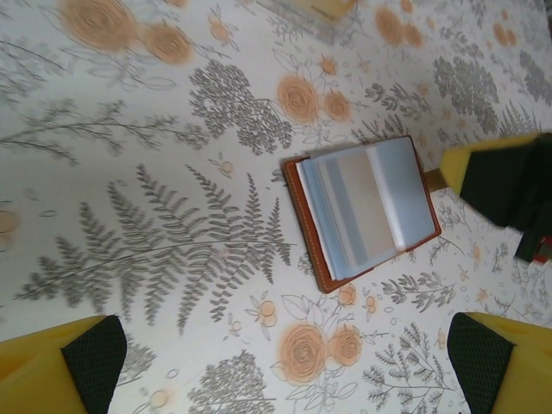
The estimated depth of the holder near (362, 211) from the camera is 0.272 m.
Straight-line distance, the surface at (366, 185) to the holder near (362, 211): 0.024 m.
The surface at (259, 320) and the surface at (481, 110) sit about 0.410 m from each other.
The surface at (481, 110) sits 0.441 m from the camera.
